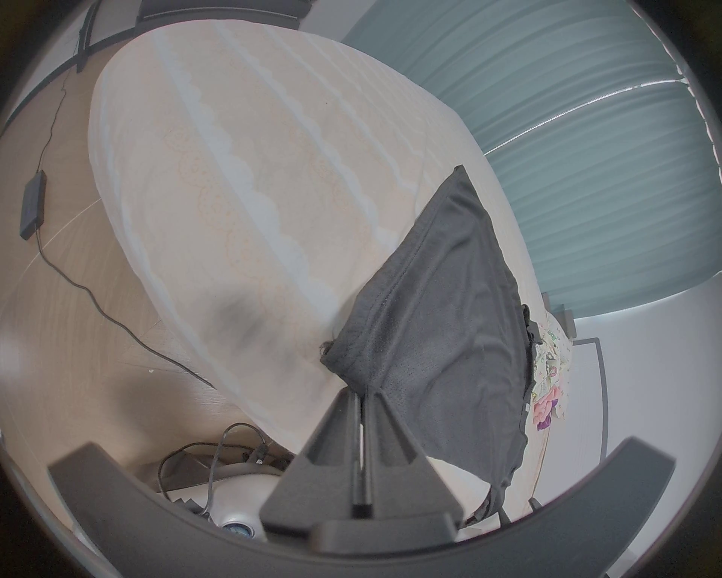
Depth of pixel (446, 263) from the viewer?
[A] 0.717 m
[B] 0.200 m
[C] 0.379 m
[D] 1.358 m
[B]
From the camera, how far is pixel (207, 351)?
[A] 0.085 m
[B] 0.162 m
[A]
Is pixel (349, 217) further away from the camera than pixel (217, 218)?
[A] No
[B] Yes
[B]
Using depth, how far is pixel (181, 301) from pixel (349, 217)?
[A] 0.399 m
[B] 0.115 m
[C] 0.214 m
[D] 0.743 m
[B]
